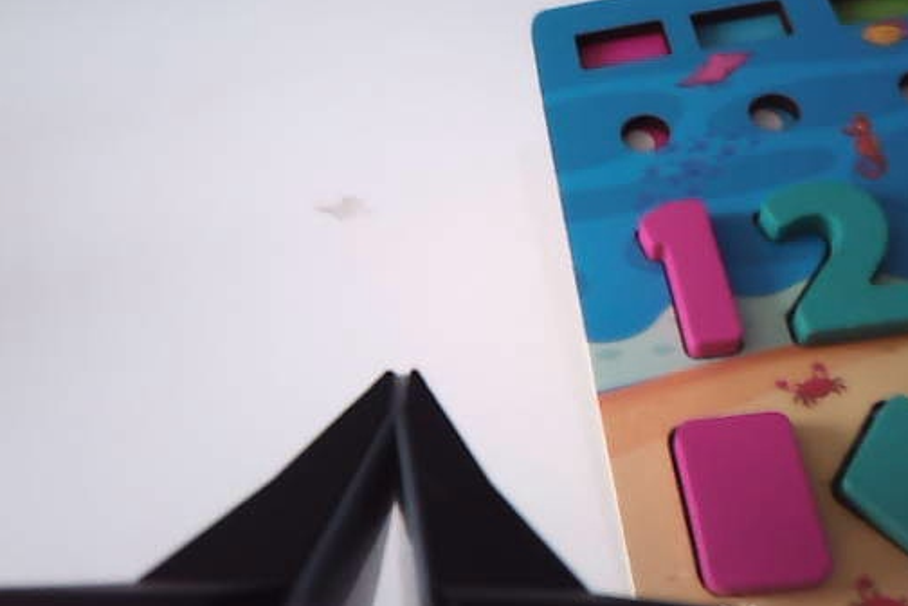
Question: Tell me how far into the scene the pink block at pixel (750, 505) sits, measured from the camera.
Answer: ~6.9 inches

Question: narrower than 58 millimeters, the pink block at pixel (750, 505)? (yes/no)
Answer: yes

